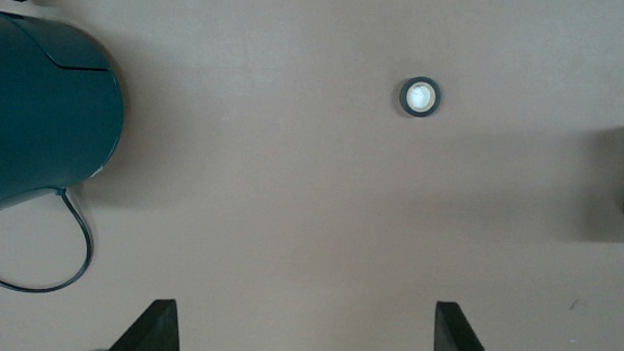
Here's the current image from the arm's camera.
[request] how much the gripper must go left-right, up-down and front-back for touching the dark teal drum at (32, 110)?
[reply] 29.1 cm left, 9.3 cm up and 27.6 cm forward
